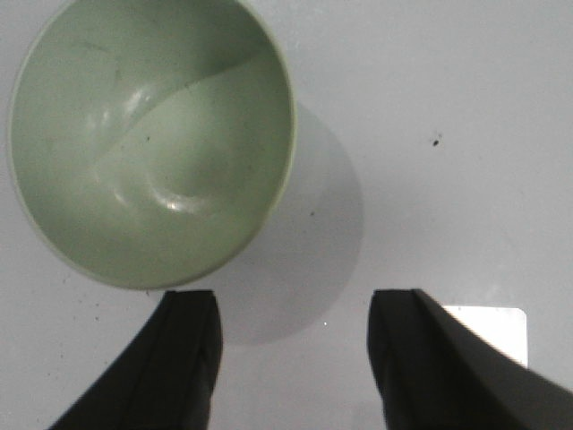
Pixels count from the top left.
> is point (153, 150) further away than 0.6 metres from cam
nope
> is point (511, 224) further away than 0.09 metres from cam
yep
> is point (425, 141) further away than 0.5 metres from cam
nope
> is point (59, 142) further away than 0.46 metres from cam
nope
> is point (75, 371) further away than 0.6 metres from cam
nope
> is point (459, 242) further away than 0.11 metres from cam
yep
